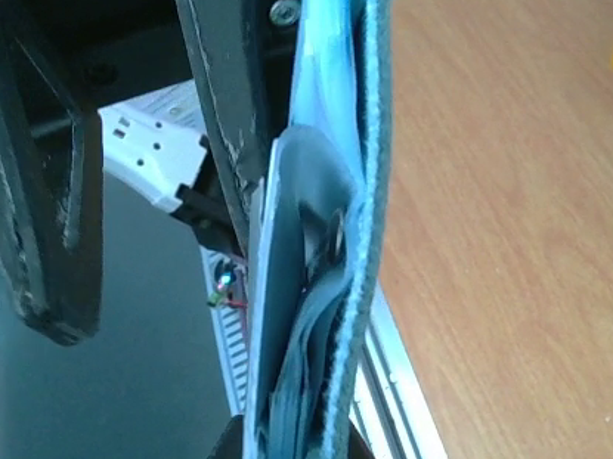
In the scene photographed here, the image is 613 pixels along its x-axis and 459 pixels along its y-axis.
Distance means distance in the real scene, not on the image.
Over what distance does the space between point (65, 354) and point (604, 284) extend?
22.05 inches

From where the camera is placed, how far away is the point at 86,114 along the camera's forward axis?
0.429ft

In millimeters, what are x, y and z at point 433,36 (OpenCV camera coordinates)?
(134, -205, 623)

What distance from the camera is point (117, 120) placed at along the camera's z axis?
17.09 inches

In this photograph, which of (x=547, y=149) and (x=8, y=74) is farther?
(x=547, y=149)

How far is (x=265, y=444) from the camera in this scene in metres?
0.07

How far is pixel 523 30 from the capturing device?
0.57 m

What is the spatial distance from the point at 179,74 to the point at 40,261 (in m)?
0.08

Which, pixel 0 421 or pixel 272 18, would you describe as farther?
pixel 0 421

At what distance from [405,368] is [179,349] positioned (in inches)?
9.40

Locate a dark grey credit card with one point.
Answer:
(293, 222)

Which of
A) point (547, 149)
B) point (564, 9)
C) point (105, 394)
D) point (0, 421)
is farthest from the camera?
point (0, 421)

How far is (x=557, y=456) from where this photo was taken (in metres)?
0.40

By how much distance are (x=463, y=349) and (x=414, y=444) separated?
8.4cm

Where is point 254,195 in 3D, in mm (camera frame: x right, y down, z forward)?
(-7, -5, 82)

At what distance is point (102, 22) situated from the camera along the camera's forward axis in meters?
0.13

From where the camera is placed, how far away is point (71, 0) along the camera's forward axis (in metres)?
0.12

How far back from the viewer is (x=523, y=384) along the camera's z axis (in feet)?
1.42
